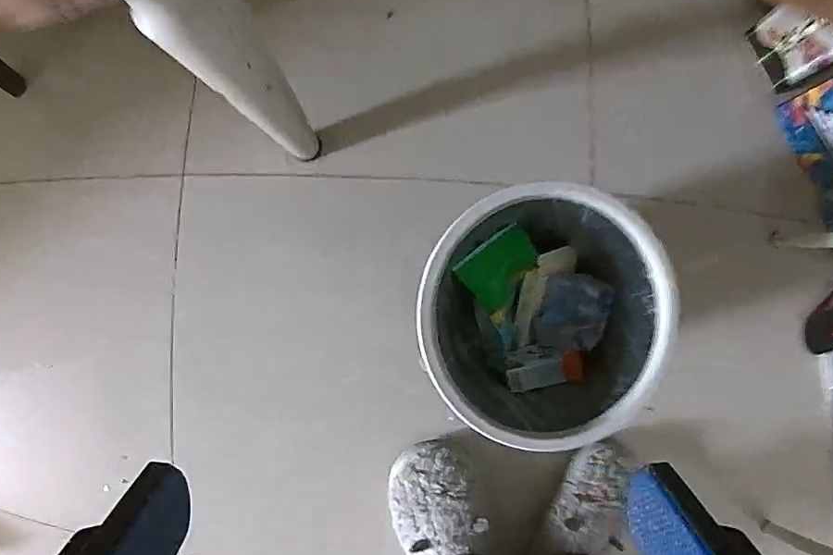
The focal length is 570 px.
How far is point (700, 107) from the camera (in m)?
0.751
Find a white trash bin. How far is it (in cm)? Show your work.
Location: (656, 270)
Edges: (503, 446), (585, 185)
Size in pixels = √((585 - 503)² + (446 - 185)²) = 274 px
Real size ≈ 25.2 cm
Depth = focal length × real size / size in pixels = 570 × 25.2 / 274 = 52.4 cm
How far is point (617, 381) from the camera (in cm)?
53.8
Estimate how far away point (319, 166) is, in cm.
76.9
